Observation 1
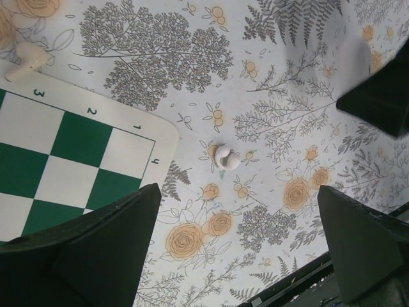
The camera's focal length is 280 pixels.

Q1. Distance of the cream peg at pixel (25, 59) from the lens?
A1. Approximately 7.5 inches.

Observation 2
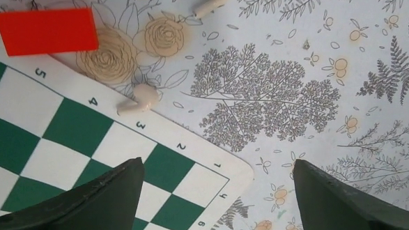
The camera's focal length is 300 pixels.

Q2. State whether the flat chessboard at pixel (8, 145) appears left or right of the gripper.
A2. Left.

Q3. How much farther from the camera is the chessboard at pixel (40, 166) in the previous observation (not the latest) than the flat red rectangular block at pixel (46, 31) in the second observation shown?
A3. 1.6 inches.

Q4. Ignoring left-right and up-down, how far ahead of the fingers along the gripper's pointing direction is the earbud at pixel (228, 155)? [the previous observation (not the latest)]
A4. Approximately 4.1 inches.

